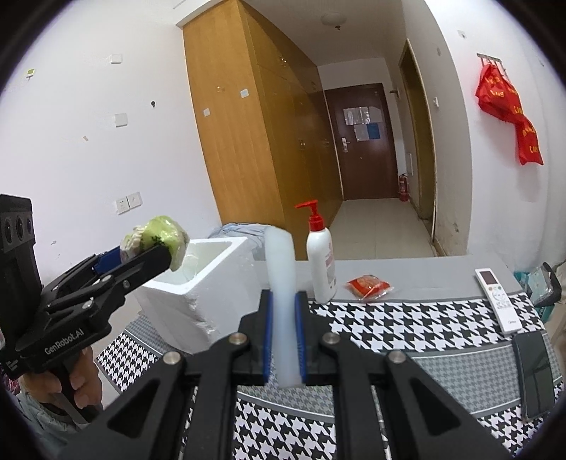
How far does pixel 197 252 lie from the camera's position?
0.425 meters

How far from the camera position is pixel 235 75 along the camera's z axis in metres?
1.172

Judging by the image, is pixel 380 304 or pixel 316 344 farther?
pixel 380 304

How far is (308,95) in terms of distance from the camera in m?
2.243

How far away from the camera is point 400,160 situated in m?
3.092

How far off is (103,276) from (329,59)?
401.9 centimetres

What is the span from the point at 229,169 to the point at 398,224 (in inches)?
80.86

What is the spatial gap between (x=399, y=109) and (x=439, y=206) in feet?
6.687

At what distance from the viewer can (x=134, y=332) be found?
40.8 cm

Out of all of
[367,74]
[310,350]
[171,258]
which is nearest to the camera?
[310,350]

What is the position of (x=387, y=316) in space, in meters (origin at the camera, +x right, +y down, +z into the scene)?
(0.185, 0.133, 0.337)

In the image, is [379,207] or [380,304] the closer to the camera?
[380,304]

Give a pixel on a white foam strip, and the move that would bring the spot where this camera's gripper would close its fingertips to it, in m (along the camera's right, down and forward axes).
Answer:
[281, 283], offset (-0.002, -0.012, -0.003)

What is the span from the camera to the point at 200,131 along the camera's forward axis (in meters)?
1.477

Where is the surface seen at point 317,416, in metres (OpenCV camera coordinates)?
(0.044, 0.221, 0.204)

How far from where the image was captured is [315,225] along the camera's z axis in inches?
14.72

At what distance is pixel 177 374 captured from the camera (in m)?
0.058

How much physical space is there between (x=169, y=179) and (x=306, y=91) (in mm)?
1981
